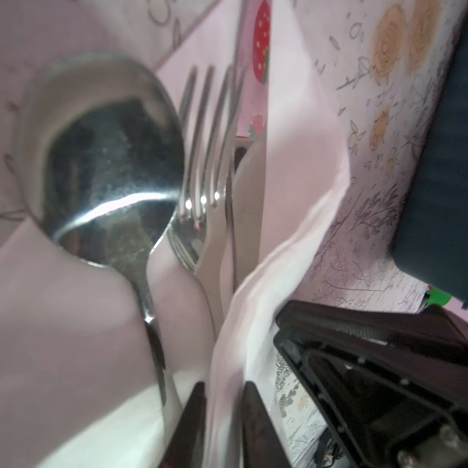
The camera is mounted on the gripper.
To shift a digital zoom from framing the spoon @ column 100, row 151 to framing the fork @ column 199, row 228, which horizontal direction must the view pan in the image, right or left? right
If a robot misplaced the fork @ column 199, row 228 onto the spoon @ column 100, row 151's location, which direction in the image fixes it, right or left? right
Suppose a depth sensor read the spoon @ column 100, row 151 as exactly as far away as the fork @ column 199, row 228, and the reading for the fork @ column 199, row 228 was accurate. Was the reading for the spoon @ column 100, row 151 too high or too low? too high
